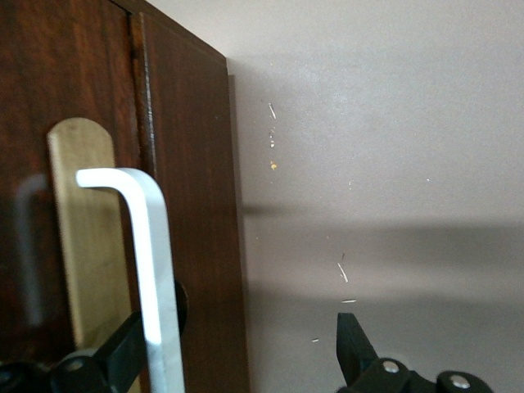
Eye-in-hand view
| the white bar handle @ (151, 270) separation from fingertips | 7 cm |
